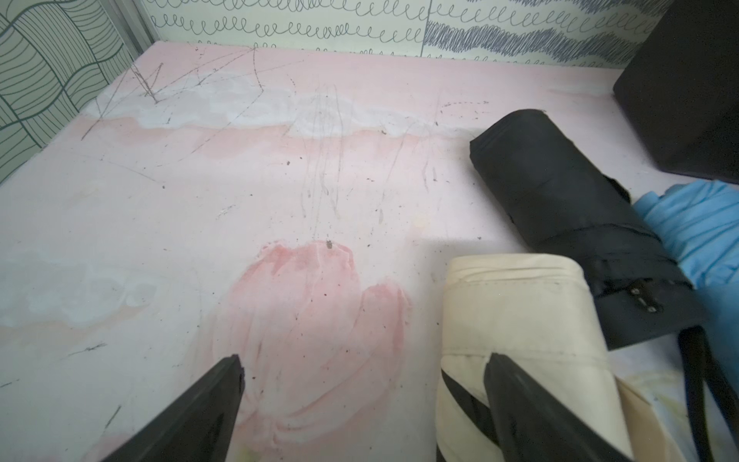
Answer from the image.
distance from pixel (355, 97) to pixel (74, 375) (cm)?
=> I get 28.9 centimeters.
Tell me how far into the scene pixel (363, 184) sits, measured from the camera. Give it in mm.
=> I'd say 214 millimeters.
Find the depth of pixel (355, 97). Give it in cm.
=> About 28.5 centimeters from the camera.
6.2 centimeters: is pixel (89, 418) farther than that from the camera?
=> Yes
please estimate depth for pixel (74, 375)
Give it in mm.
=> Its depth is about 133 millimeters.
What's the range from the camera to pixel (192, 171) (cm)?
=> Close to 21.5 centimeters.
